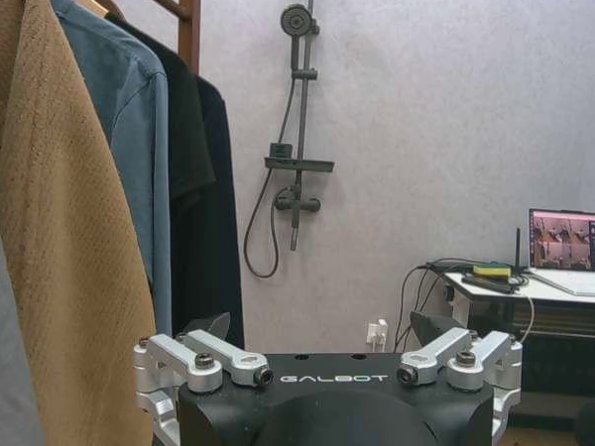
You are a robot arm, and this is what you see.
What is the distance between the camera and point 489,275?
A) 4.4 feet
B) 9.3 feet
A
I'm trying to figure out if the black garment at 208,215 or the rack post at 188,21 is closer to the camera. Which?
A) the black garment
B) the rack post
A
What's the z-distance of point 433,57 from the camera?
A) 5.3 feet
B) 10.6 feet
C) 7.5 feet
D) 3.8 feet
A
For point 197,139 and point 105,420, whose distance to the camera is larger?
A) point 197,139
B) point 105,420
A
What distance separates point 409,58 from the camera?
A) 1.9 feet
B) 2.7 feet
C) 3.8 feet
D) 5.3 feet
D
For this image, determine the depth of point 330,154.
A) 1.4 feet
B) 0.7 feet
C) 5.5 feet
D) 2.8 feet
C
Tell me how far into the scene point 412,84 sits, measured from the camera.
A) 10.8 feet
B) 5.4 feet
B
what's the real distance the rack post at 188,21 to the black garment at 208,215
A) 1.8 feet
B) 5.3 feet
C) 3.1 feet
A
